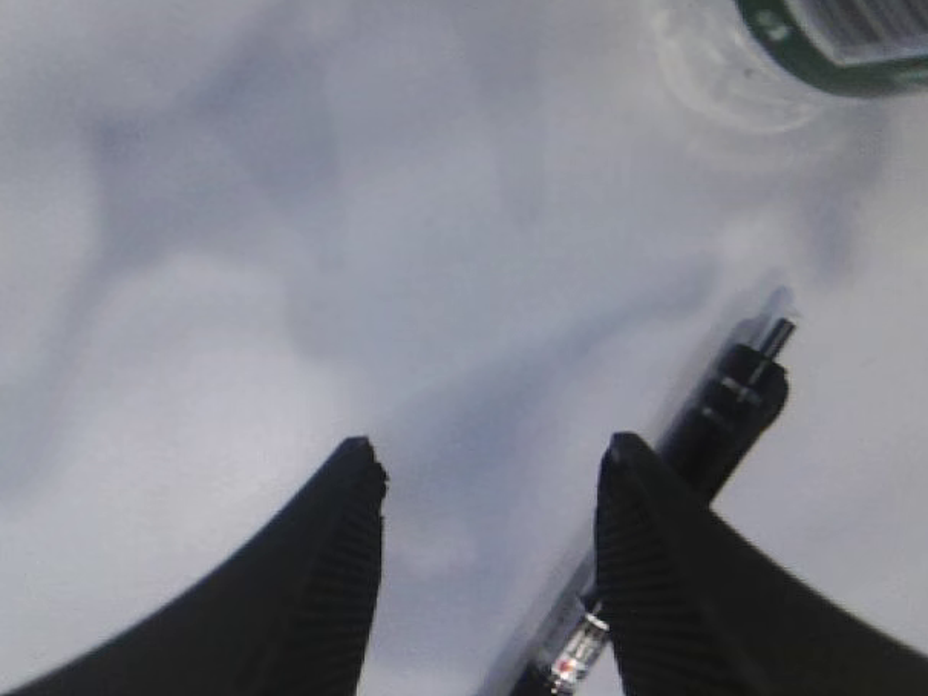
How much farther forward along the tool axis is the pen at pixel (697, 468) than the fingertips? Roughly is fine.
0.03 metres
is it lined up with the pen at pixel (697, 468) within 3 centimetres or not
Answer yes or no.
no
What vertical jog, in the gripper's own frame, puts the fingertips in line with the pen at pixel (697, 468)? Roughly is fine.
0.03 metres down
